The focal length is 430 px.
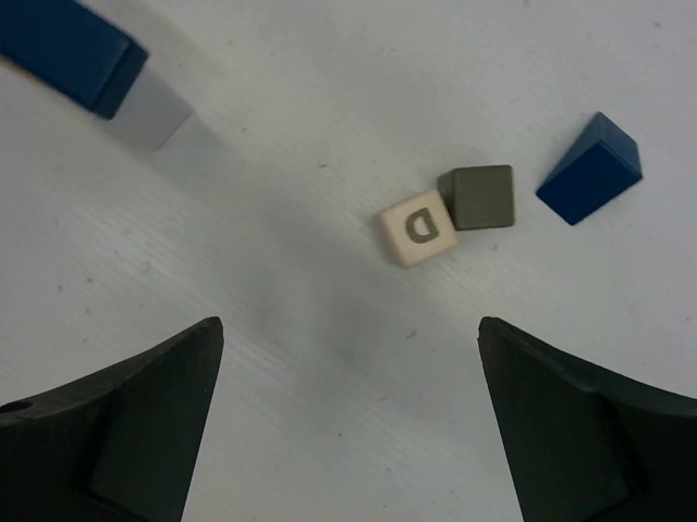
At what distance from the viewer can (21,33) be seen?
139 mm

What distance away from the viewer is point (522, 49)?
221mm

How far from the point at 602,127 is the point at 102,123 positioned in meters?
0.248

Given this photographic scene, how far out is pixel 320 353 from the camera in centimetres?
22.7

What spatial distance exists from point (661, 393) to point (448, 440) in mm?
173

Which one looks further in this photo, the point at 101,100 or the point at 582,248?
the point at 582,248

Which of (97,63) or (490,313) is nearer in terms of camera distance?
(97,63)

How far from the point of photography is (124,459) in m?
0.086

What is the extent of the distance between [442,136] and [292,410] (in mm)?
165

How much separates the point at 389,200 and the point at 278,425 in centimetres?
13.3

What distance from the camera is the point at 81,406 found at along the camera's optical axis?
0.075 meters

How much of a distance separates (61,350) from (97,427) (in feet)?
0.579

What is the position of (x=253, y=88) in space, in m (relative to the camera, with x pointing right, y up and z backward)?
(-0.052, 0.090, -0.214)

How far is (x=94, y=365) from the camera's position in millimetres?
220

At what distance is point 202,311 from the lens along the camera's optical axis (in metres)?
0.221

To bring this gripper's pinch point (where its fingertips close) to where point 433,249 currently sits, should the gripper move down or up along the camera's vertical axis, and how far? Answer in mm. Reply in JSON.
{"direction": "up", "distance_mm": 26}

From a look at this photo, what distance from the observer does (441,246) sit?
19.8cm

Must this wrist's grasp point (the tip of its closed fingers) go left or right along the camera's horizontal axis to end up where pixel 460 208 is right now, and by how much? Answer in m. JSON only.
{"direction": "right", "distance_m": 0.049}

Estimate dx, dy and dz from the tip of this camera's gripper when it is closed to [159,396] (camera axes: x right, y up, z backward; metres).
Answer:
(-0.045, -0.013, 0.049)

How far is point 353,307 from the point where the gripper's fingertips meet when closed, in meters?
0.077

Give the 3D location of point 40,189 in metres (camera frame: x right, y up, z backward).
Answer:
(-0.158, 0.039, -0.211)

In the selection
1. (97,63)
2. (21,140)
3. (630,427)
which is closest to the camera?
(630,427)

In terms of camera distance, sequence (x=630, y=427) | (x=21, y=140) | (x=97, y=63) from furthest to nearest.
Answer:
(x=21, y=140) > (x=97, y=63) > (x=630, y=427)

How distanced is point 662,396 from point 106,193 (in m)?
0.235

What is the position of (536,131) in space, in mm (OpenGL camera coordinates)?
(95, 72, -225)

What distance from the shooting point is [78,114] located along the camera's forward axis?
20.9 centimetres

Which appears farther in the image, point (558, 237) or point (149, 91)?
point (558, 237)
